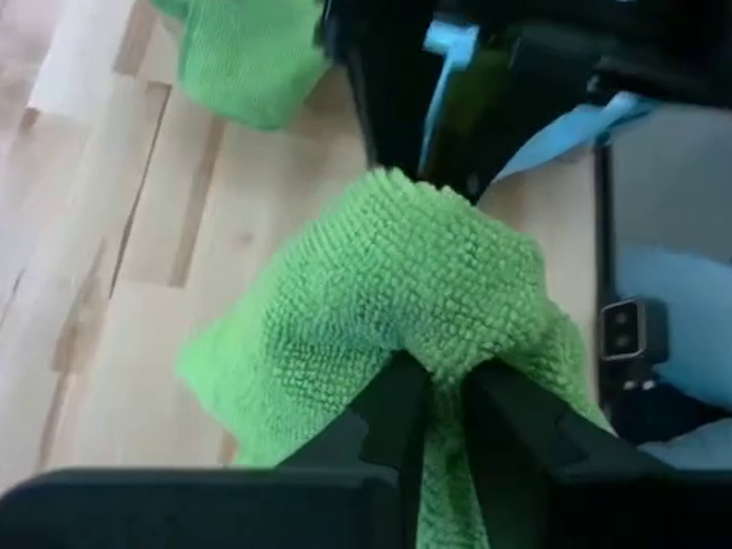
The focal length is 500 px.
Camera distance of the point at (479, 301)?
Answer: It's 9.6 cm away.
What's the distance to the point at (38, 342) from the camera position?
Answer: Close to 32.1 cm.
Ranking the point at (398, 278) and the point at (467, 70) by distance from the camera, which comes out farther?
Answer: I'd go with the point at (467, 70).
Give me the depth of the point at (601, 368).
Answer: Depth: 38.1 cm.
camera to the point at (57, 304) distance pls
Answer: It's 32.8 cm away.
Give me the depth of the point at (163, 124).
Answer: 37.5 cm.
